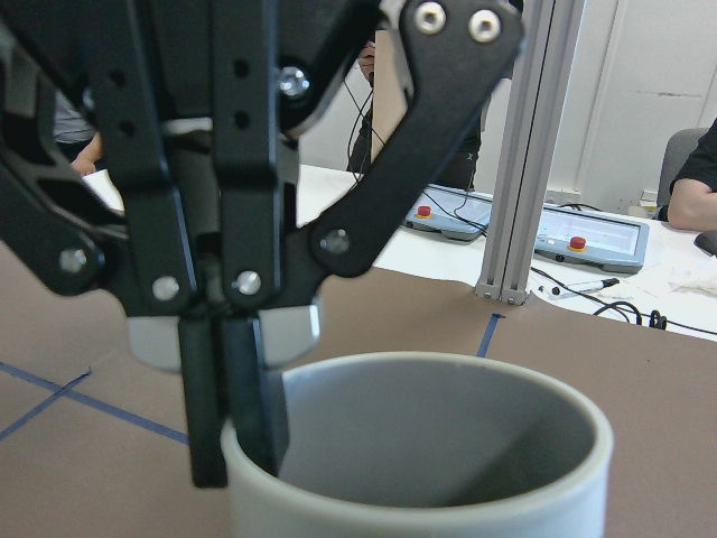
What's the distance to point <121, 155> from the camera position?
0.108 metres
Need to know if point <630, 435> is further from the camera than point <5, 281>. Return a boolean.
false
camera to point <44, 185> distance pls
0.119 metres
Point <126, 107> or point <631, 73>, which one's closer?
point <126, 107>
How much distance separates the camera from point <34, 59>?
0.109 metres
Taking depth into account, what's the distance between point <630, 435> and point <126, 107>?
0.557 metres
